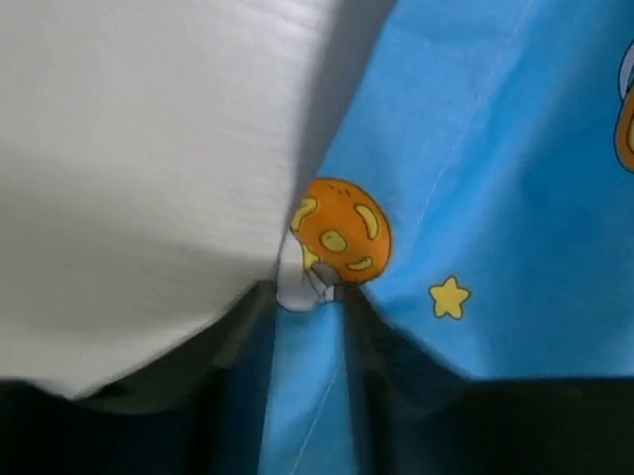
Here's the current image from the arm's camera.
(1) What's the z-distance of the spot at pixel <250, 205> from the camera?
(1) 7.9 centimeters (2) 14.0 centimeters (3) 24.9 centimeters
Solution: 2
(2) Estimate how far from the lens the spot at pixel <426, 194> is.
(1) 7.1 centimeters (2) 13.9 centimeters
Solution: 2
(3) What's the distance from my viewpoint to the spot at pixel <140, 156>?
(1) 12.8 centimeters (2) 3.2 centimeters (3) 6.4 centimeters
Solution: 1
